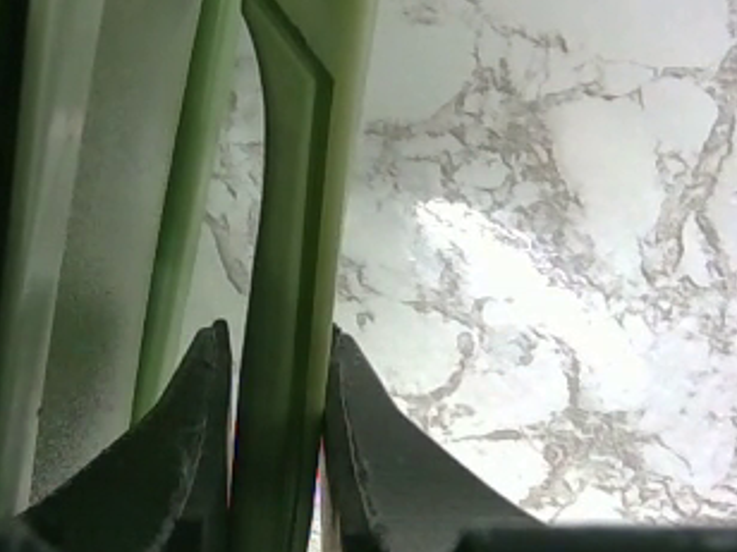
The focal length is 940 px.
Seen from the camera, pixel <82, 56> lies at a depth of 4.4 inches.
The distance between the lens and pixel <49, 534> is 2.9 inches.
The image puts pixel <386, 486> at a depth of 3.4 inches.
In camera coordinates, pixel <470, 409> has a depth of 7.9 inches.
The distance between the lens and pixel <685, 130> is 6.5 inches.
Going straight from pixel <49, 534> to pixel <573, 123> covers 4.8 inches.
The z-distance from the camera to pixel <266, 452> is 5.1 inches.
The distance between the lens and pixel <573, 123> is 6.6 inches.
